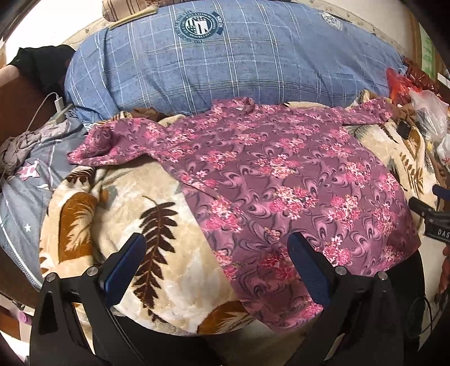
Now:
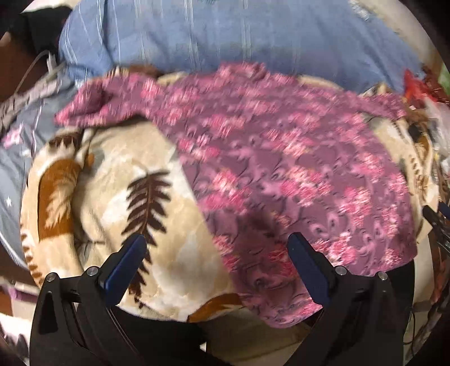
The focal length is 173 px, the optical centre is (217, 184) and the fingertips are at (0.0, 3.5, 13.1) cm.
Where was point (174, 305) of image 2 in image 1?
[184, 315]
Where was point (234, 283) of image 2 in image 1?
[235, 291]
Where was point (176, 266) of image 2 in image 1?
[184, 279]
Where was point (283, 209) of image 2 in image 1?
[274, 224]
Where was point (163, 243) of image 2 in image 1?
[172, 261]
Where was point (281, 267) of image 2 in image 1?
[275, 273]
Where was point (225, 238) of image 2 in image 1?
[224, 252]
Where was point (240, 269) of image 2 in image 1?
[239, 278]
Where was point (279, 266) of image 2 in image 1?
[274, 272]
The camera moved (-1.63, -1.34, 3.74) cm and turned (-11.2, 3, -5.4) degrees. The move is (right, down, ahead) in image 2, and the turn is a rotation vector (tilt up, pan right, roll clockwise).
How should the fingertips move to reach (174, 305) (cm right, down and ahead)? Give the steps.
Match in image 1: (184, 315)
Lens distortion: too large to triangulate
Estimated depth ~ 16.3 cm
Right of the camera ~ -5.1 cm
Down from the camera ~ 14.3 cm
Offset = (right, down, depth) - fingertips = (-5.1, 14.3, 16.3) - (0.0, 3.5, 13.1) = (-5.1, 10.8, 3.2) cm
Would closing now pinch that exact spot? no
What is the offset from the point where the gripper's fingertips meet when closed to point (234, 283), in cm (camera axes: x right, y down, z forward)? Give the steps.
Match in image 1: (235, 291)
Lens distortion: too large to triangulate
Estimated depth ~ 16.1 cm
Right of the camera ~ 1.8 cm
Down from the camera ~ 10.6 cm
Offset = (right, down, depth) - fingertips = (1.8, 10.6, 16.1) - (0.0, 3.5, 13.1) = (1.8, 7.1, 3.0) cm
Would closing now pinch that exact spot? no
